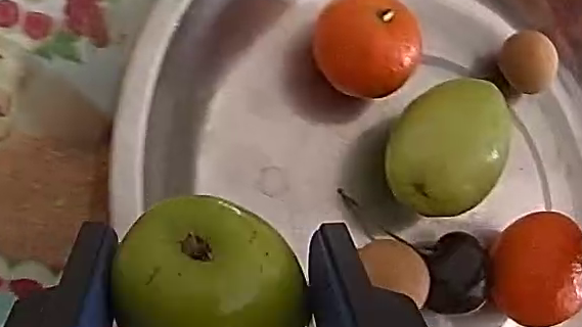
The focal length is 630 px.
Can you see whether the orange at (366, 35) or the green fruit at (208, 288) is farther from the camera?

the orange

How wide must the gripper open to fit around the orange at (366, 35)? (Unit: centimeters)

3.5 cm

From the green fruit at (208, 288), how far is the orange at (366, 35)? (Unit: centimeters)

11.4 cm

